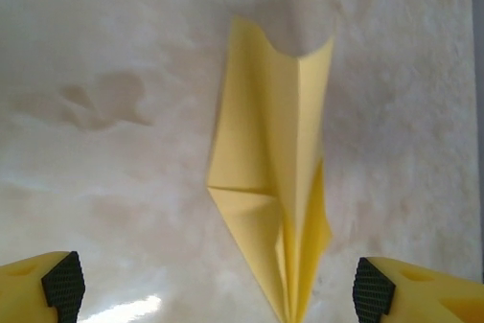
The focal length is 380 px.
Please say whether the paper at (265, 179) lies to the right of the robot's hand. Yes
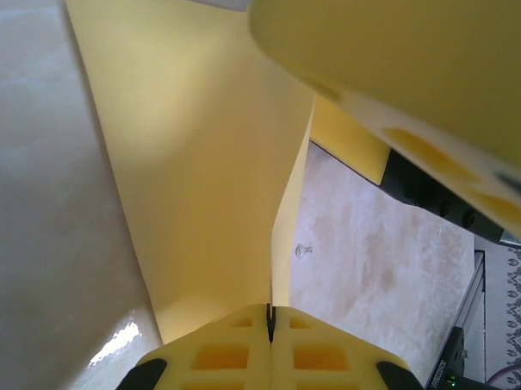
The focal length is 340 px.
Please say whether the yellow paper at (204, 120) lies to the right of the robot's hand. No
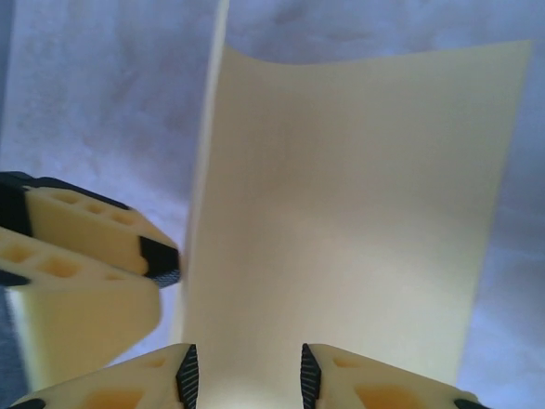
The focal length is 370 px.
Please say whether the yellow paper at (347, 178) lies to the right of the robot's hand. Yes
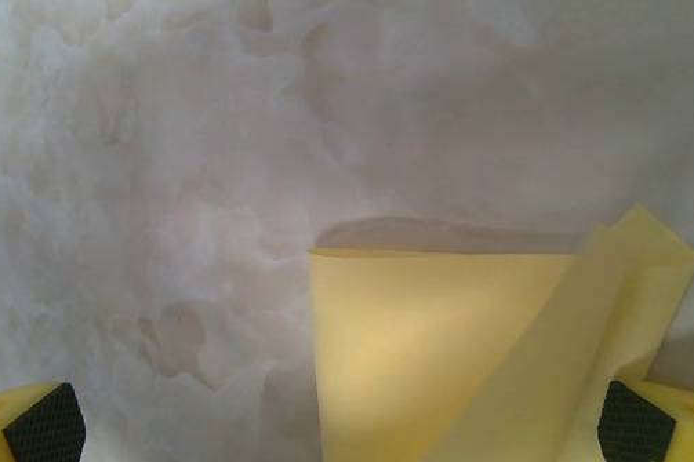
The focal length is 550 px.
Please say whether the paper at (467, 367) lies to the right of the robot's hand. Yes
